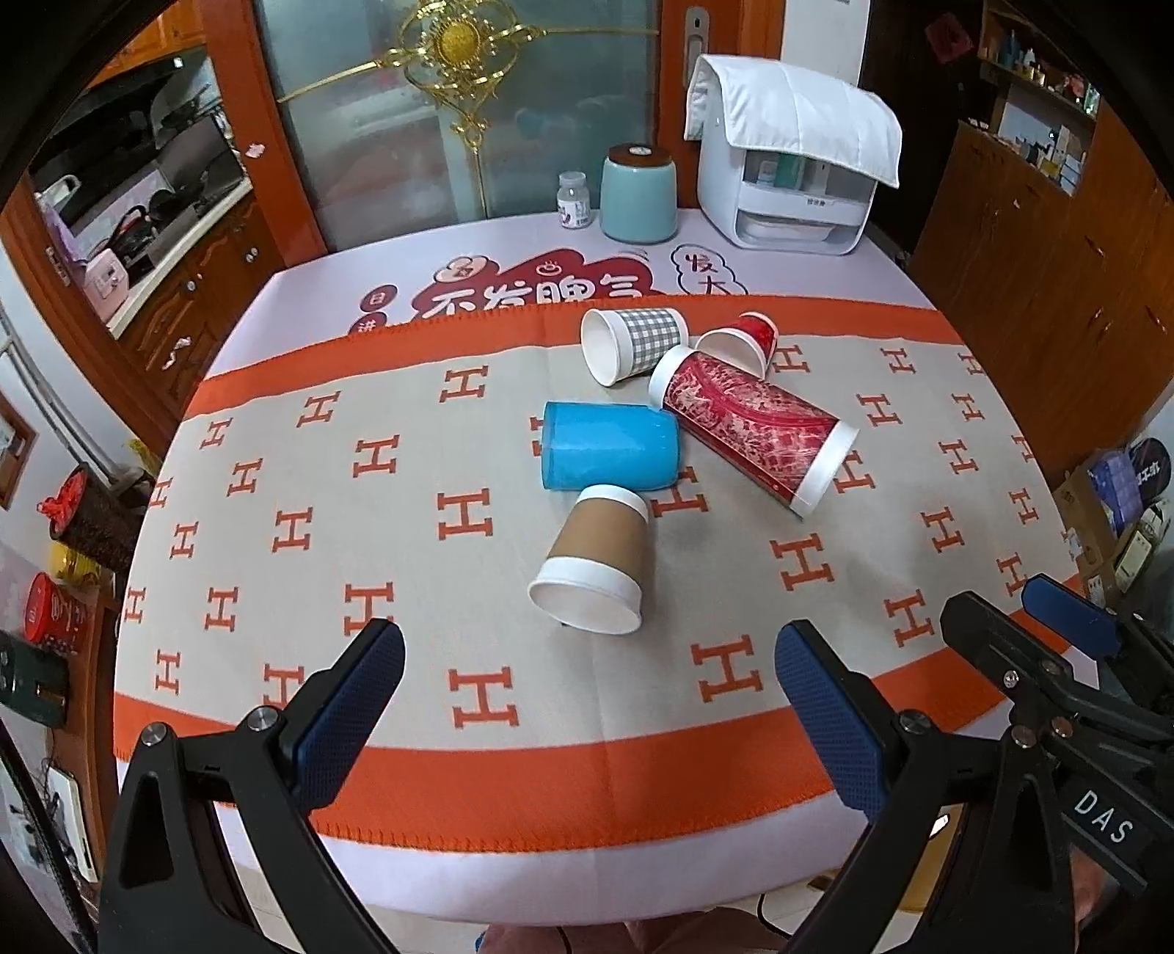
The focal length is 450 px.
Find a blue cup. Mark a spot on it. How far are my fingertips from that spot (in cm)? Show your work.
Where the fingertips would meet: at (583, 615), depth: about 13.1 cm
Blue cup: at (610, 456), depth: about 34.8 cm
Ahead = object depth - fingertip depth = 34.8 - 13.1 = 21.7 cm
Right of the fingertips: about 2.0 cm
Down from the fingertips: about -6.7 cm
Straight-line distance = sqrt(ahead^2 + right^2 + down^2) = sqrt(21.7^2 + 2.0^2 + (-6.7)^2) = 22.8 cm
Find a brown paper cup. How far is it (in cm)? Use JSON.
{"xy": [594, 565], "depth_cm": 28.6}
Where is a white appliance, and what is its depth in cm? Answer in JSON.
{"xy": [788, 184], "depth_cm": 51.5}
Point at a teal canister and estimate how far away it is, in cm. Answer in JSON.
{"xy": [638, 193], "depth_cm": 53.5}
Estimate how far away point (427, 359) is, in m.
0.489
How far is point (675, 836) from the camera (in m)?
0.250
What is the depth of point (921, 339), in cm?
50.9
